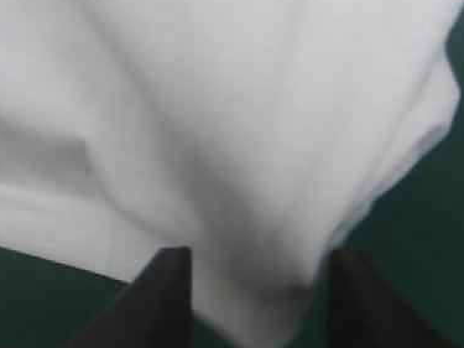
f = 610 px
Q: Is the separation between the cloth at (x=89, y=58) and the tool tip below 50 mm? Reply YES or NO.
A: NO.
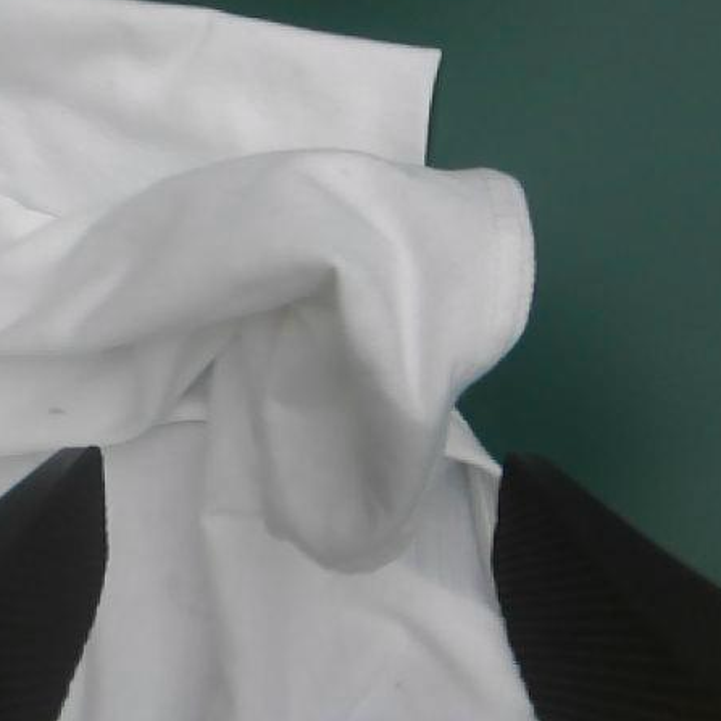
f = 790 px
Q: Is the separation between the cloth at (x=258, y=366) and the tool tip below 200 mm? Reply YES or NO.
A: YES.
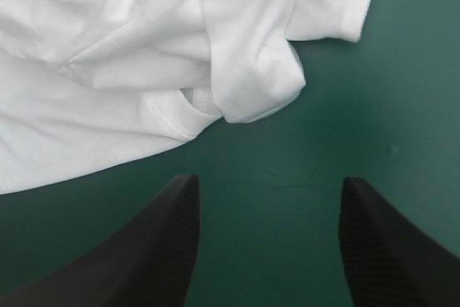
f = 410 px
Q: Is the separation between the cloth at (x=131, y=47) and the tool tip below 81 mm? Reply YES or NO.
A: NO.
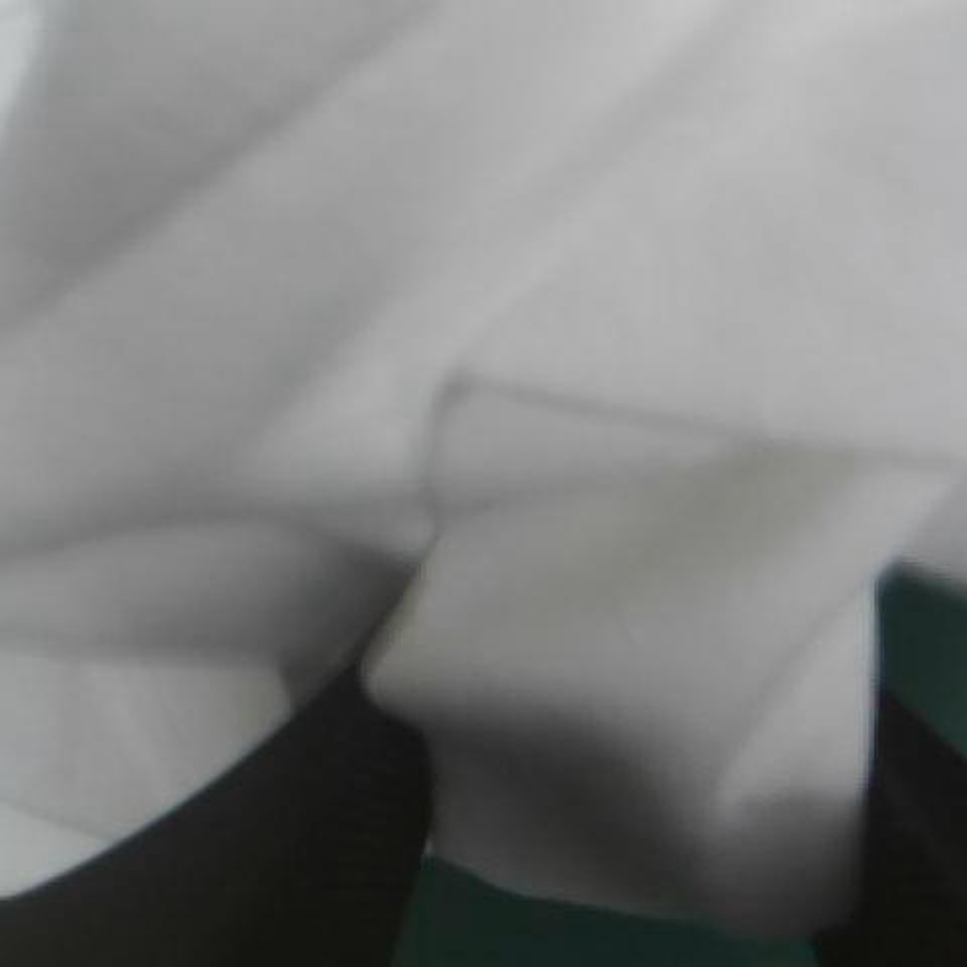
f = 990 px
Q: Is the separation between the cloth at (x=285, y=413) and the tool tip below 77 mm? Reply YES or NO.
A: YES.
